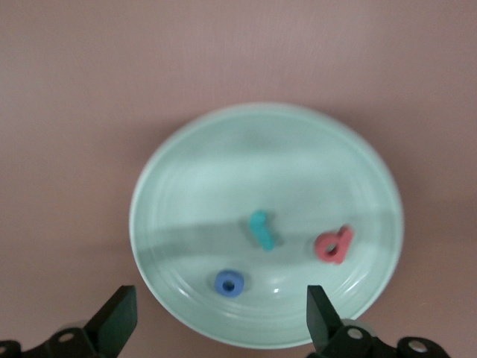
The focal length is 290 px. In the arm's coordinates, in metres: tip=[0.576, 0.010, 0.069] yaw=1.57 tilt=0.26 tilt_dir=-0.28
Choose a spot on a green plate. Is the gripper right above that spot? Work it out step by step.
Green plate: at (285, 160)
Spot straight below the gripper: (234, 230)
Offset right in the picture ≈ 0.039 m
Offset up in the picture ≈ 0.057 m
Picture right, in the arm's axes = (cos(yaw), sin(yaw)) = (cos(1.57), sin(1.57)) = (0.001, 1.000)
Picture up, in the arm's axes = (-sin(yaw), cos(yaw)) = (-1.000, 0.001)
Move = offset right * picture right + offset up * picture up = 0.039 * (0.001, 1.000) + 0.057 * (-1.000, 0.001) = (-0.057, 0.039) m
Target = tip + move = (0.576, 0.010) + (-0.057, 0.039) = (0.519, 0.049) m
Length of the move = sqrt((-0.057)^2 + 0.039^2) = 0.069 m
Lined up (within 0.02 m)? 0.069 >= 0.02, so no
